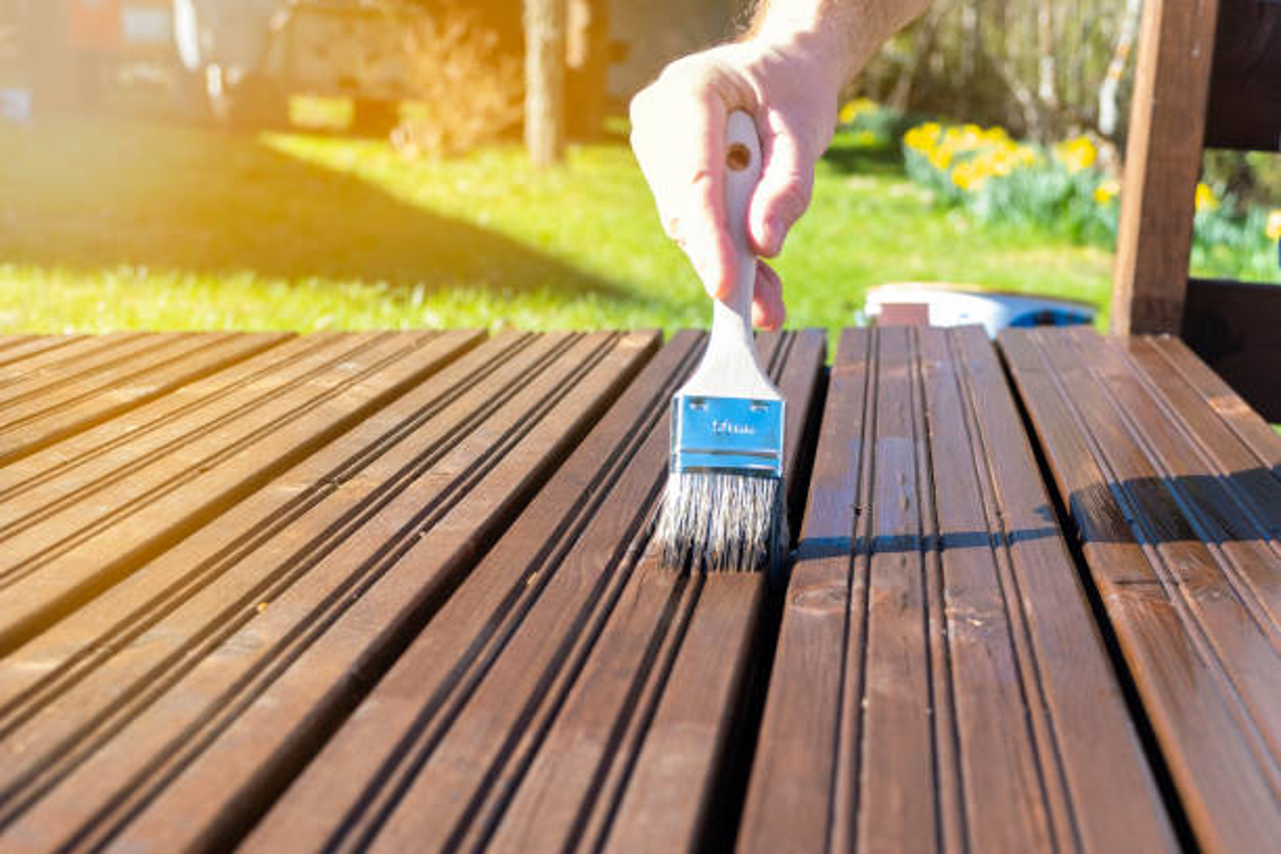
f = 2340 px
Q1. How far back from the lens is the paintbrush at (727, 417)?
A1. 103.9 centimeters

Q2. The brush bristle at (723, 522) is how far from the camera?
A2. 102.3 centimeters

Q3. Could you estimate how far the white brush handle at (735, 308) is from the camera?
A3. 102.7 centimeters

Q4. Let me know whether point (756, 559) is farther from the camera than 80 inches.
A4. No

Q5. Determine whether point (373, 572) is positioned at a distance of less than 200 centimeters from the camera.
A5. Yes

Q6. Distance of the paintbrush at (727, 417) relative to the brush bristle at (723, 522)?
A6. 4.9 centimeters

